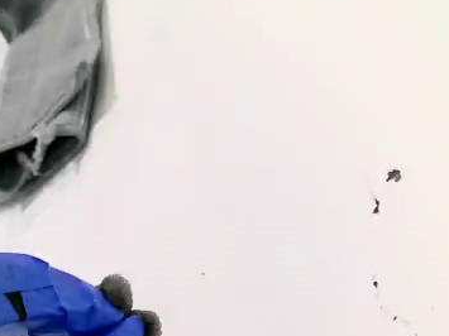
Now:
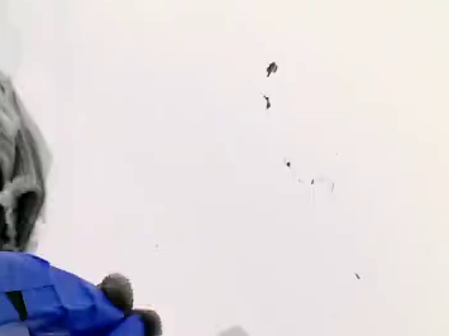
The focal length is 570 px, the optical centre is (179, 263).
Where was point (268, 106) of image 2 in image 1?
[375, 211]
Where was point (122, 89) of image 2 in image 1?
[218, 89]
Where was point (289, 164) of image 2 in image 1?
[375, 284]
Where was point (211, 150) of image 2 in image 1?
[294, 217]
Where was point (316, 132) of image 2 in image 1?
[418, 271]
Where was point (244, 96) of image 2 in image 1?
[352, 184]
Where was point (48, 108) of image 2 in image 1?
[128, 57]
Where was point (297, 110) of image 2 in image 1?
[406, 236]
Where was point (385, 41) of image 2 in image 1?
out of view
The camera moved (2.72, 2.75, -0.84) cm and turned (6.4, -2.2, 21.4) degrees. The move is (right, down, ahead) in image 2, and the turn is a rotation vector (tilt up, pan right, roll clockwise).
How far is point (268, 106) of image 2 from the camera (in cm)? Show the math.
In image 1: (375, 211)
Lens distortion: small
Corrected for the turn = (375, 211) rotated by (-6.4, 2.2, -21.4) degrees = (376, 201)
Parallax in x = 376 − 268 = 108 px
Pixels from centre = 376 − 179 = 197 px
Depth = (focal length × move right − pixels from centre × move ahead) / parallax = (570 × 2.72 − 197 × (-0.84)) / 108 = (1550.4 − (-165.48)) / 108 = 1715.88 / 108 = 15.9 cm
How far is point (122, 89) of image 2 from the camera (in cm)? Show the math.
In image 1: (218, 89)
Lens distortion: small
Corrected for the turn = (218, 89) rotated by (-6.4, 2.2, -21.4) degrees = (185, 149)
Parallax in x = 185 − 122 = 63 px
Pixels from centre = 185 − 179 = 6 px
Depth = (focal length × move right − pixels from centre × move ahead) / parallax = (570 × 2.72 − 6 × (-0.84)) / 63 = (1550.4 − (-5.04)) / 63 = 1555.44 / 63 = 24.7 cm
